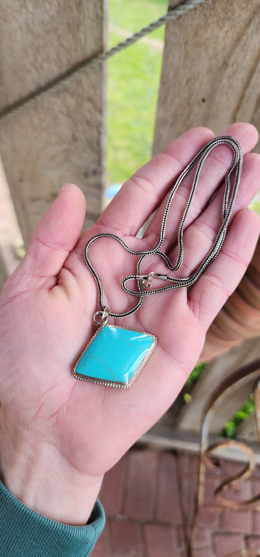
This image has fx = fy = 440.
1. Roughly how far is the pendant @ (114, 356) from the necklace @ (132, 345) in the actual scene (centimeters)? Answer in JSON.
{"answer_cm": 1.2}
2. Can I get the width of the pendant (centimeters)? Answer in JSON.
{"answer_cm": 4.0}
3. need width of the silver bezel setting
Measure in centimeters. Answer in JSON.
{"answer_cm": 3.5}
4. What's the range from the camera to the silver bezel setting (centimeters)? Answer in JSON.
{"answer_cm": 23.5}
